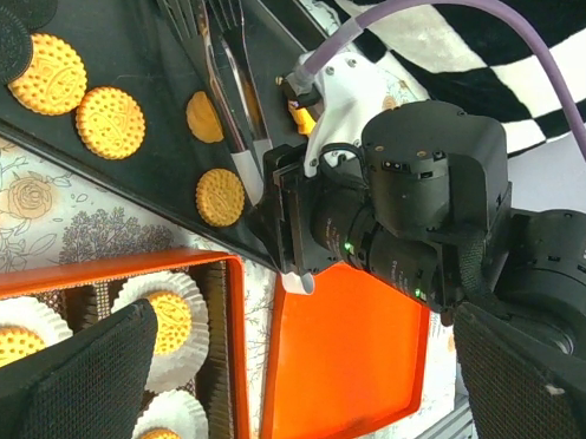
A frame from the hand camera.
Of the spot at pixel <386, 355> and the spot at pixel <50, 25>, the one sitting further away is the spot at pixel <386, 355>.
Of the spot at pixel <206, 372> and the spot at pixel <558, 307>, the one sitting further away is the spot at pixel <206, 372>.
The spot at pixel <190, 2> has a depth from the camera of 15.0 inches.
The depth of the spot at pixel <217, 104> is 15.8 inches.
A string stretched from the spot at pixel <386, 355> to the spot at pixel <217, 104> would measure 16.6 inches.
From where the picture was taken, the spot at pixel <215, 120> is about 16.9 inches away.
